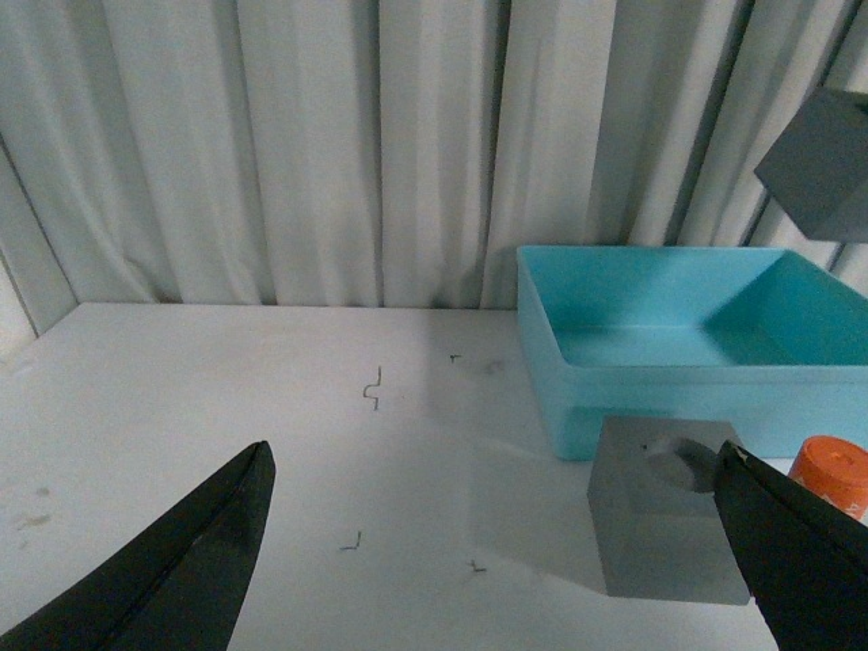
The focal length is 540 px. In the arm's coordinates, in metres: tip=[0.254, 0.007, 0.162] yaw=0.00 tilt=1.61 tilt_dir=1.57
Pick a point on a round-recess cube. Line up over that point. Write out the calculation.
Round-recess cube: pixel (666, 521)
Going straight down, the gripper lands: below the image
Gap right in the image ≈ 0.132 m
Gap up in the image ≈ 0.145 m
Image right, in the arm's axes = (cos(yaw), sin(yaw)) = (cos(0.00), sin(0.00)) = (1.000, 0.000)
Image up, in the arm's axes = (-sin(yaw), cos(yaw)) = (0.000, 1.000)
Move = gap right × image right + gap up × image up = 0.132 × (1.000, 0.000) + 0.145 × (0.000, 1.000) = (0.132, 0.145) m
New position = tip + move = (0.254, 0.007) + (0.132, 0.145) = (0.386, 0.152) m
Length of the move = √(0.132² + 0.145²) = 0.196 m
Lined up before moving (within 0.02 m)? 0.196 ≥ 0.02, so no
